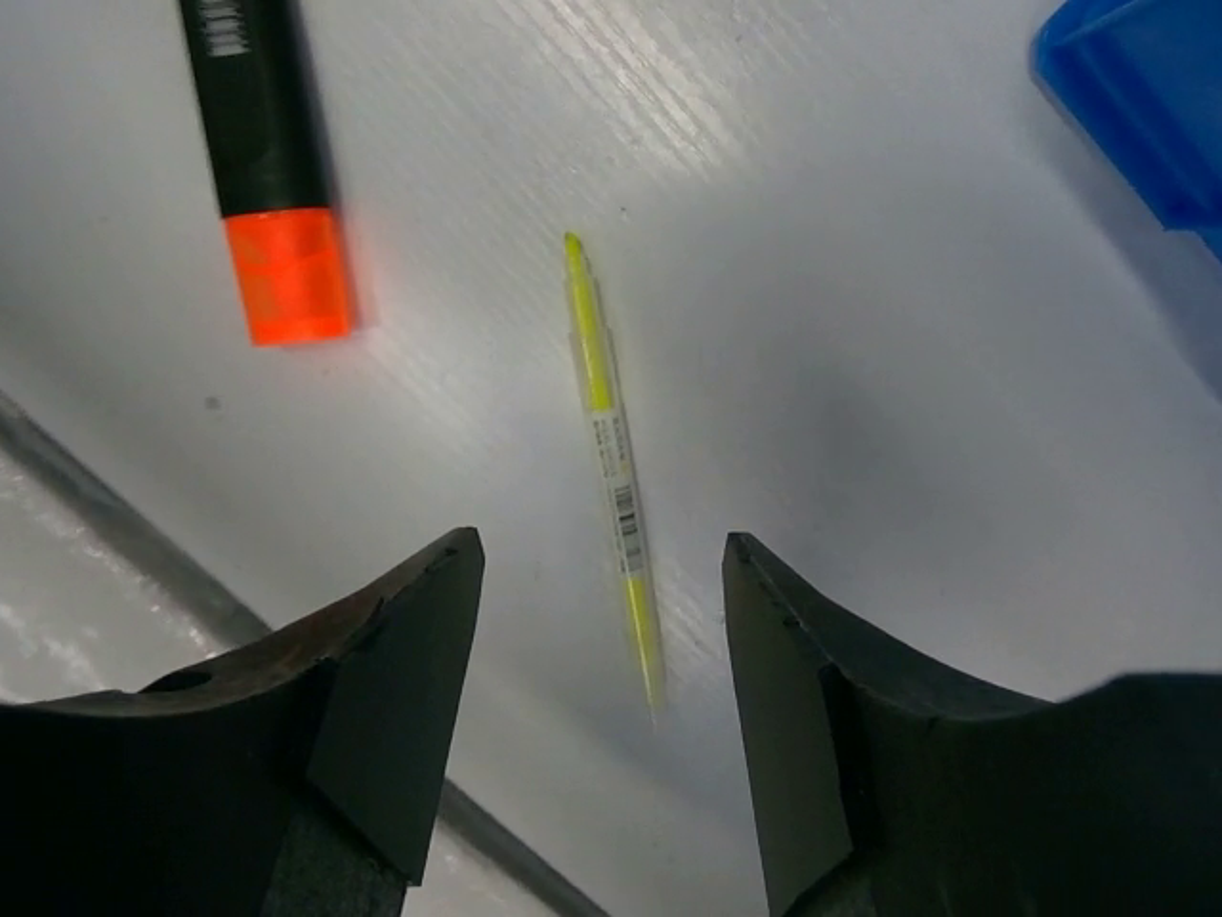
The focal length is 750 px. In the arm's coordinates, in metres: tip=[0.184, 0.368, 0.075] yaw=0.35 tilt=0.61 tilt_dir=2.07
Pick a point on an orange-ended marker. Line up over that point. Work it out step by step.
Orange-ended marker: at (281, 228)
Where the gripper would land: (629, 467)
Error right in the image ≈ -0.083 m
Error up in the image ≈ 0.062 m
Image right, in the arm's axes = (cos(yaw), sin(yaw)) = (cos(0.35), sin(0.35)) = (0.939, 0.343)
Image up, in the arm's axes = (-sin(yaw), cos(yaw)) = (-0.343, 0.939)
Move = error right × image right + error up × image up = -0.083 × (0.939, 0.343) + 0.062 × (-0.343, 0.939) = (-0.099, 0.030) m
Goal = tip + move = (0.184, 0.368) + (-0.099, 0.030) = (0.085, 0.398) m
Distance to move = √((-0.099)² + 0.030²) = 0.103 m
Already lined up (within 0.02 m)? 0.103 ≥ 0.02, so no
